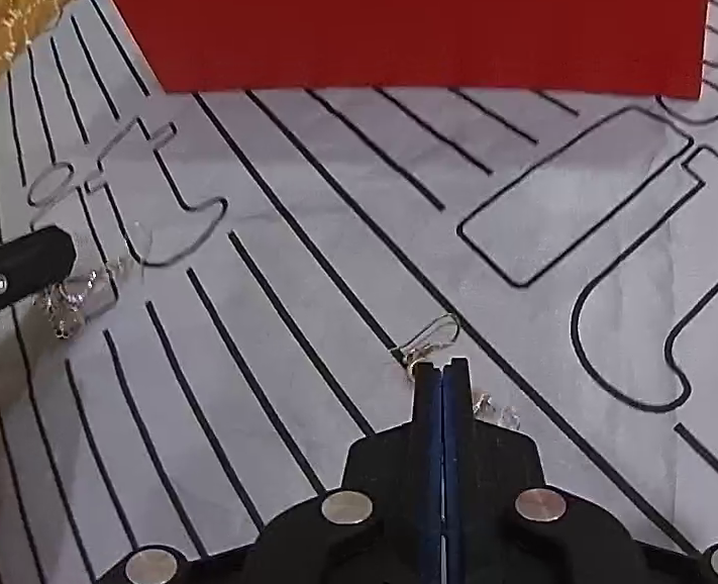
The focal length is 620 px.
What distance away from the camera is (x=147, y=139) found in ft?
0.846

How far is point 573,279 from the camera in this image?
0.162 m

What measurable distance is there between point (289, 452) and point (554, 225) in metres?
0.097

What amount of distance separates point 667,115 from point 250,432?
161mm

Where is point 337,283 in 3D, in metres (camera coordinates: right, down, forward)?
(-0.006, -0.002, 0.184)

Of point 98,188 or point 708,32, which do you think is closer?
point 708,32

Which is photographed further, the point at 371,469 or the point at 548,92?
the point at 548,92

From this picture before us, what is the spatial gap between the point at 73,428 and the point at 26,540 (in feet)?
0.136

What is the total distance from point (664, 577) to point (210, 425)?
0.437 feet

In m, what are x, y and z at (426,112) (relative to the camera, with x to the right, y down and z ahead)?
(0.023, -0.063, 0.213)

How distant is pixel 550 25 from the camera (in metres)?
0.176

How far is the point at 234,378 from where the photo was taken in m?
0.180

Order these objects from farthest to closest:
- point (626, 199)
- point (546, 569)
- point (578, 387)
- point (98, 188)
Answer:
1. point (98, 188)
2. point (626, 199)
3. point (578, 387)
4. point (546, 569)

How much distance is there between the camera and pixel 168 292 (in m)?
0.205

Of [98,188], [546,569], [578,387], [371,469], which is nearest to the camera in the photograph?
[546,569]

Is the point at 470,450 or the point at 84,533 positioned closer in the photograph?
the point at 470,450

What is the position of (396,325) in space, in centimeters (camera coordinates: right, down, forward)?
(1.0, 0.9, 17.2)

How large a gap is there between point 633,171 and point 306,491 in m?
0.131

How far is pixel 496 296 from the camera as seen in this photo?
0.166 m

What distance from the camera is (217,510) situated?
15.9 centimetres

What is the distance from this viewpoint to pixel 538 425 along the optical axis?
145mm

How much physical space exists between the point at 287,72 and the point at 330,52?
0.025 m

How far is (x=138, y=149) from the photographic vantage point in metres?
0.257
